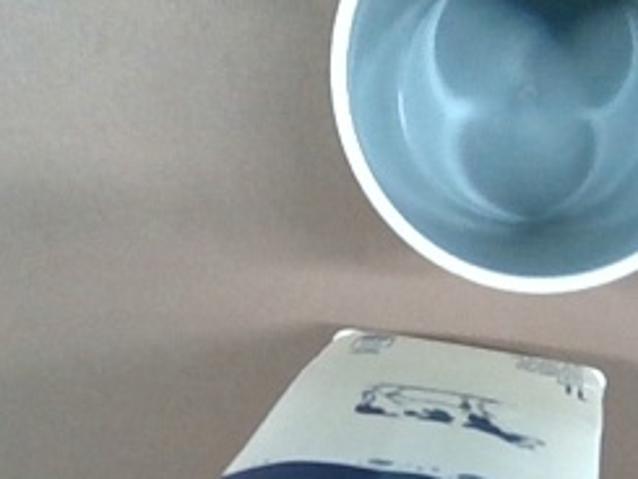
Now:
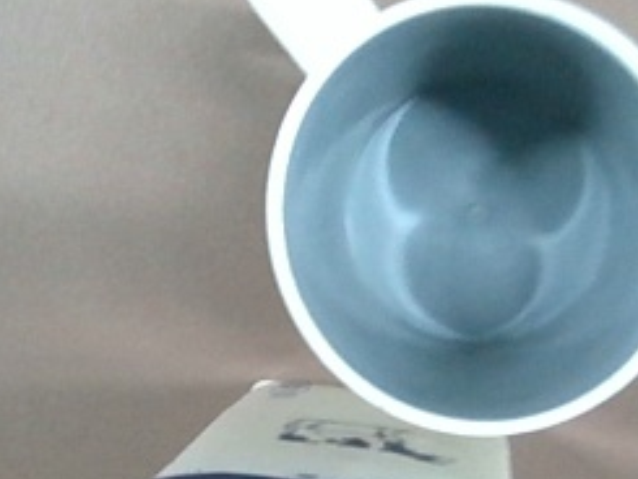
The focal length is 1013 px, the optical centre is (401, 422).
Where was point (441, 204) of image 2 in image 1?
[491, 90]
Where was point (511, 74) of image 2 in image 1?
out of view
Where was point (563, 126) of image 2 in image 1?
out of view
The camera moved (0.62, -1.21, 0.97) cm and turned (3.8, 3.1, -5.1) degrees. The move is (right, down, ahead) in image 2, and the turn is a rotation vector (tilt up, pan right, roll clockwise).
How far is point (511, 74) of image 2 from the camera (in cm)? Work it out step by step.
Same point in image 1: out of view, so can't triangulate
Estimated depth ~ 25.0 cm
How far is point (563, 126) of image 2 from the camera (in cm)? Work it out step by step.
Same point in image 1: out of view, so can't triangulate
Estimated depth ~ 26.7 cm
